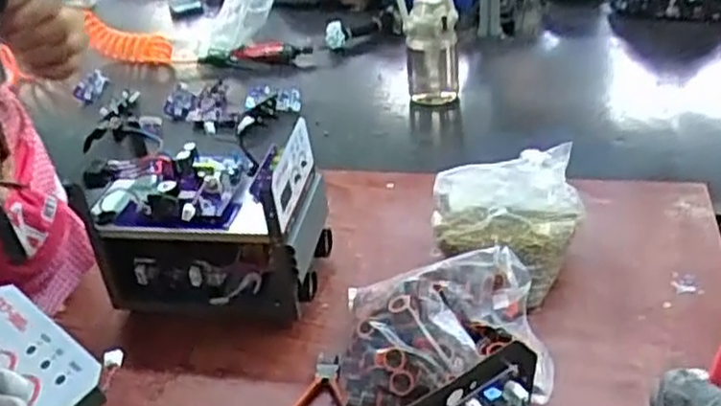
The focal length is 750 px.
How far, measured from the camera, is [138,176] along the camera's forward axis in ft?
2.744

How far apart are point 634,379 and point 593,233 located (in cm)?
21.0

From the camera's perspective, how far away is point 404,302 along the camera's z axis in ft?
2.443

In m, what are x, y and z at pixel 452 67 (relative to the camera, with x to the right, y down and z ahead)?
(0.193, -0.285, 1.576)

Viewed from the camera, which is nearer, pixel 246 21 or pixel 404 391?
pixel 404 391

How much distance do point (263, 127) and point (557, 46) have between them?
774mm

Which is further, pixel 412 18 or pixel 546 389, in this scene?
pixel 412 18

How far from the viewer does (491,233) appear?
2.880ft

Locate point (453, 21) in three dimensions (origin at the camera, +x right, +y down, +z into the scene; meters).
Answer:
(0.192, -0.378, 1.559)

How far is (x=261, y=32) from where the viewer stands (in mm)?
1836

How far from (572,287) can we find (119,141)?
1.815 feet

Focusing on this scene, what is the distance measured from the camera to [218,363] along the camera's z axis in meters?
0.821

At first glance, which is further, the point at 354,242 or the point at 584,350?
the point at 354,242

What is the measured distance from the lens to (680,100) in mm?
1633

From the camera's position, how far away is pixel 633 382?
77.2cm

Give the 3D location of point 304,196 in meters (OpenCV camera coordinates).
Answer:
(-0.065, -0.007, 0.865)

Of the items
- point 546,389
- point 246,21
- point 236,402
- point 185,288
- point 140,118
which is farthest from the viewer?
point 246,21

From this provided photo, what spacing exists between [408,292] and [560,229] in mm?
253

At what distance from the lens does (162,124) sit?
4.475ft

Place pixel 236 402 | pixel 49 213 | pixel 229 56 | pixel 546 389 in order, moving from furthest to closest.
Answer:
pixel 229 56, pixel 49 213, pixel 236 402, pixel 546 389

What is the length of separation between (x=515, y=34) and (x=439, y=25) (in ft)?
1.933

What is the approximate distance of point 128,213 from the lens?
32.55 inches

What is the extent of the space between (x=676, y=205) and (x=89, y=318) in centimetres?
78.5
